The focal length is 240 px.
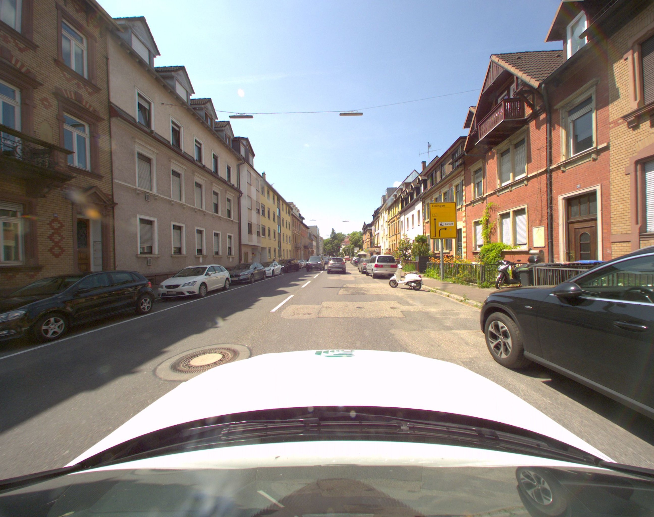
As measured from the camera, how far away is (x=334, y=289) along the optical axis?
11902 mm

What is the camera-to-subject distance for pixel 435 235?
13.8m

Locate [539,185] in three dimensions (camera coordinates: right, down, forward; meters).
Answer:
(8.90, -3.02, 10.50)

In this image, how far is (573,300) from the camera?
250cm

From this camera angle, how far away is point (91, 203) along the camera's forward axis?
32.2 ft

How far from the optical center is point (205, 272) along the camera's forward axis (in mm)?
11487

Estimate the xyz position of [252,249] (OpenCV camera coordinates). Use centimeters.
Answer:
(-975, -89, 3004)

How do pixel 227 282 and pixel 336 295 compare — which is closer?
pixel 336 295

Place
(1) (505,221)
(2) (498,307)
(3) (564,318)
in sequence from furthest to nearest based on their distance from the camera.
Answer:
(1) (505,221) > (2) (498,307) > (3) (564,318)

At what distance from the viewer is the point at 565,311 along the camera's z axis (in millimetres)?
2500

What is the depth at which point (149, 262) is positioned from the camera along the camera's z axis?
42.1ft

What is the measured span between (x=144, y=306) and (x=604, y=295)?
10.2 metres

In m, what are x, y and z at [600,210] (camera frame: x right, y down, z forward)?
(8.99, -1.54, 8.18)

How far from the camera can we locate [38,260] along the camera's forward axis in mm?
8181

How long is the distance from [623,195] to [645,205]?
0.58 metres

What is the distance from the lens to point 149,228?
13163 millimetres

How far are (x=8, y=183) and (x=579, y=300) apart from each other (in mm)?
13622

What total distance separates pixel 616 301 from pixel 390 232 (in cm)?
4421

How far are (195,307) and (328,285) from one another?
712cm

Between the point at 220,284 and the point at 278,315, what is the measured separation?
24.5ft

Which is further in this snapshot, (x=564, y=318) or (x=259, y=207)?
(x=259, y=207)

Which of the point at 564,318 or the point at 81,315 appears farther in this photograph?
the point at 81,315

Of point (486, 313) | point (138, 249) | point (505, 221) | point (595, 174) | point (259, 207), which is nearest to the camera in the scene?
point (486, 313)
